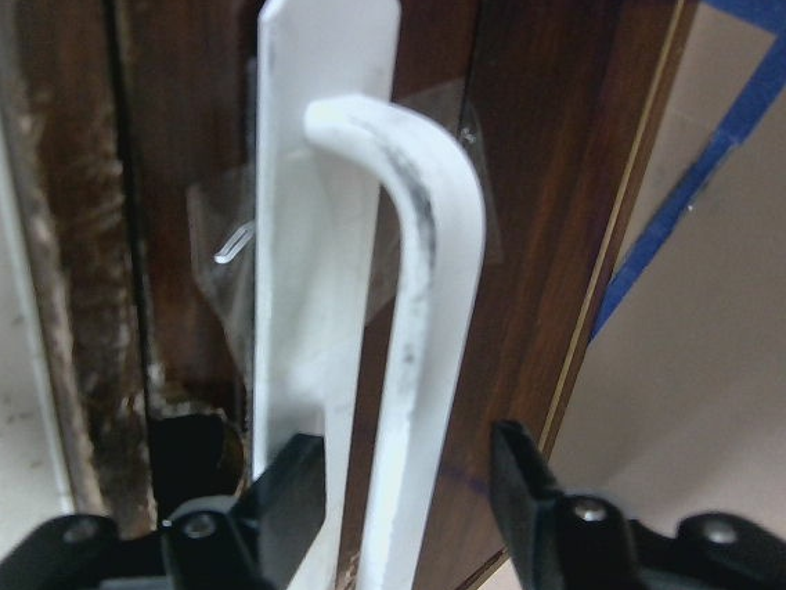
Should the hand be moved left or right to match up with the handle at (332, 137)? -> Pretty sure it's left.
